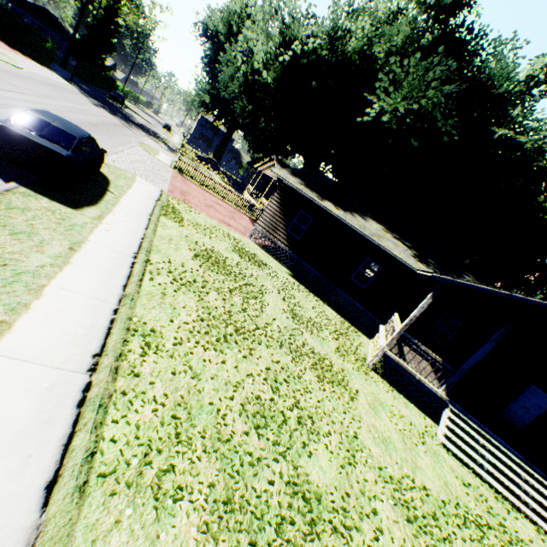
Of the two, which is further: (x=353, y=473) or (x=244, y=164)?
(x=244, y=164)

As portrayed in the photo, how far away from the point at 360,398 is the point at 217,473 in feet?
19.4

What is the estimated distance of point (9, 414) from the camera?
9.89 feet

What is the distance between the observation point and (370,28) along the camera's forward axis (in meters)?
17.9

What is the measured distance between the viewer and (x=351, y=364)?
10.5 m

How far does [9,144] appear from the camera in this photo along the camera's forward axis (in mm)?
7102

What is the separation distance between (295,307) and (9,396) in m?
9.99

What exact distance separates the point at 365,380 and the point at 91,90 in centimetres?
5174

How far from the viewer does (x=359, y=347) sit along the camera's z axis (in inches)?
509

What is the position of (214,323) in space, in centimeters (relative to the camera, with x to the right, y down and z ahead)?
(-156, 132, 720)

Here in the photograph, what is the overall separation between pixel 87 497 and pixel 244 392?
3100 millimetres

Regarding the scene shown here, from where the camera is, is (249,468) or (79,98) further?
(79,98)

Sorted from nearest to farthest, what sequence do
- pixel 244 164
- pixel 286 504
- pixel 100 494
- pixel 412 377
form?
pixel 100 494 < pixel 286 504 < pixel 412 377 < pixel 244 164

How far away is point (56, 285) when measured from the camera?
498cm

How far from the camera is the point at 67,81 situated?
31375 mm

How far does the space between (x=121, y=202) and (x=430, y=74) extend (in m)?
17.6

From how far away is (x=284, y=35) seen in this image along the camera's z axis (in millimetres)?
17328

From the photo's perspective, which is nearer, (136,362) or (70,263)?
(136,362)

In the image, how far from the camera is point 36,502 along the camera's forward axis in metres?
2.59

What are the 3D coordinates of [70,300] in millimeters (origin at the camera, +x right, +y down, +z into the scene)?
(-3609, 479, 4863)

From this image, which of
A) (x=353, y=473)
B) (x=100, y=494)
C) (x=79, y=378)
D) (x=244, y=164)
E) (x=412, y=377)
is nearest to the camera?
(x=100, y=494)

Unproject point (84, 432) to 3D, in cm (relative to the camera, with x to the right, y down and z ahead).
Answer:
(-227, 191, 328)

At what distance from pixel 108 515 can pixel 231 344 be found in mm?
4074
